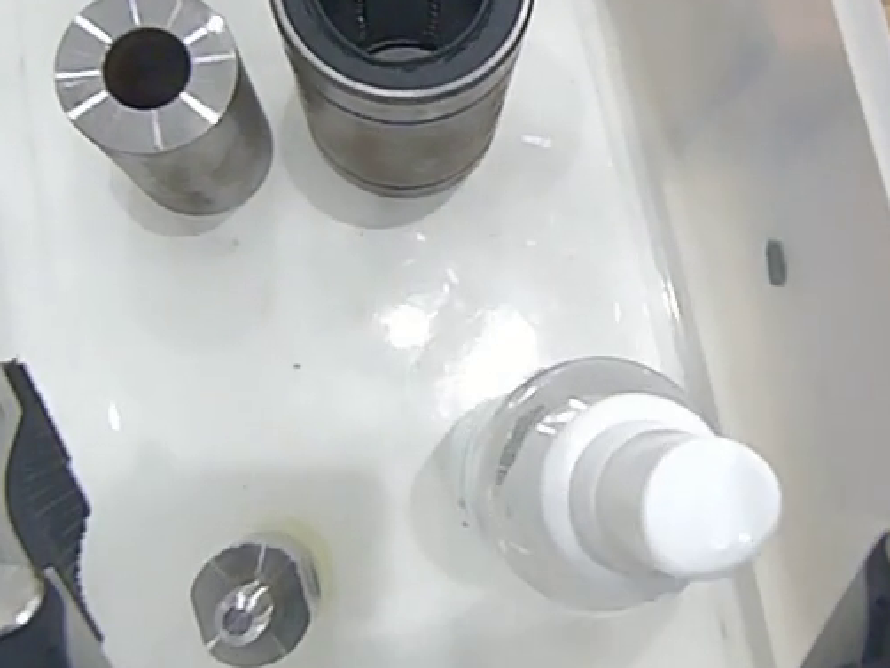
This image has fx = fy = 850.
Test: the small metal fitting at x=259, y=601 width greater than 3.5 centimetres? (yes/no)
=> no
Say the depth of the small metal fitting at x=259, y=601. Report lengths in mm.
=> I'd say 163 millimetres.
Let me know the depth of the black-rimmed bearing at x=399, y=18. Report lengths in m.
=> Looks like 0.211 metres.
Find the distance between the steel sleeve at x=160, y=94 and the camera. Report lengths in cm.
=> 18.5 centimetres, roughly.
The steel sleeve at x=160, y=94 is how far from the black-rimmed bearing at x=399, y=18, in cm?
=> Estimated: 6.1 centimetres.
